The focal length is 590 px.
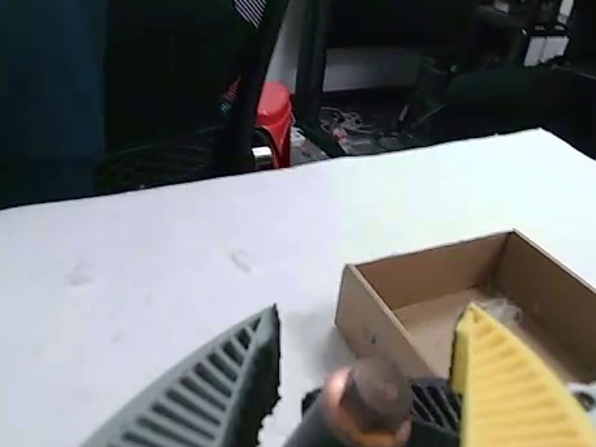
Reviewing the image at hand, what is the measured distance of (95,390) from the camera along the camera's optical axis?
1.273 feet

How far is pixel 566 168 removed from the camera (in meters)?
0.76

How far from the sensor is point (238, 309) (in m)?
0.46

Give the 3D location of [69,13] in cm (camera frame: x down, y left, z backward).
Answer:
(-21.9, 23.7, -61.8)

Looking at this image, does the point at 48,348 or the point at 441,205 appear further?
the point at 441,205

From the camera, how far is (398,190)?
0.66 meters

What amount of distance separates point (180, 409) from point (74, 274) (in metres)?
0.41

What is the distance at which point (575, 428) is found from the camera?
0.08 metres

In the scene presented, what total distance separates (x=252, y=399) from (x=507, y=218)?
0.59m

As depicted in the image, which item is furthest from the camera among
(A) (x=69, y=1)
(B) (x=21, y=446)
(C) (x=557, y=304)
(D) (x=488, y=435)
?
(A) (x=69, y=1)

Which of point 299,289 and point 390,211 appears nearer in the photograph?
point 299,289

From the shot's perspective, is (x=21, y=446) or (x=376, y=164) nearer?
(x=21, y=446)

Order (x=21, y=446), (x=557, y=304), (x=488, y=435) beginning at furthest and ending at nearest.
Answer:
(x=557, y=304) > (x=21, y=446) > (x=488, y=435)

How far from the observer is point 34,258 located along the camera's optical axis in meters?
0.49

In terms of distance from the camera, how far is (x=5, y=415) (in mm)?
369

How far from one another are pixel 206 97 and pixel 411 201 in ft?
1.28

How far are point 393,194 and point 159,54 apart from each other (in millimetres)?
369

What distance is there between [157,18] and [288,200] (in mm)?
314

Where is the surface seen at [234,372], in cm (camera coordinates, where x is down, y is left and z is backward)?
(2.6, 1.1, -10.4)

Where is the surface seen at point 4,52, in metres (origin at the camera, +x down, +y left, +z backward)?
(-0.174, 0.298, -0.608)

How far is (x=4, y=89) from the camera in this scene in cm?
62.8

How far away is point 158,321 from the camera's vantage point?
44.4cm

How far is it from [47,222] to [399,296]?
1.035 feet
